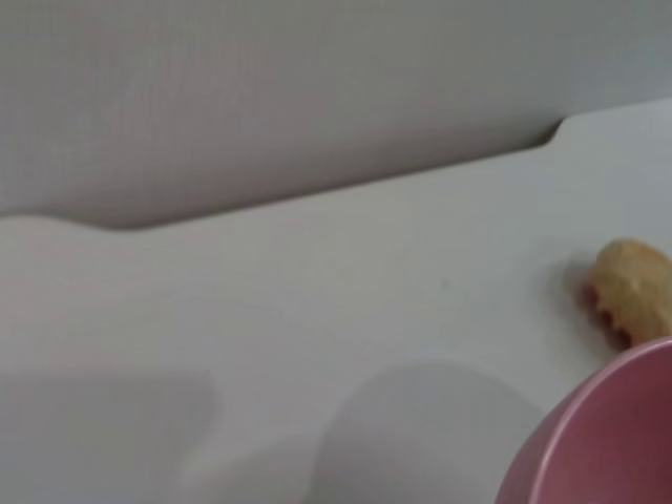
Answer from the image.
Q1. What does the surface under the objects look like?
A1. It is a plain, smooth, white or pale grey surface.

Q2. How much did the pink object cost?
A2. I can't tell its price from a photo.

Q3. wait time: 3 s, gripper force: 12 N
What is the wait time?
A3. 3 s

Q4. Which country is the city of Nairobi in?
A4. Kenya

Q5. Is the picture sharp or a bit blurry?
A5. The picture is a bit blurry and soft.

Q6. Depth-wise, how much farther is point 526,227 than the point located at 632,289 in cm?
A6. 5.9cm

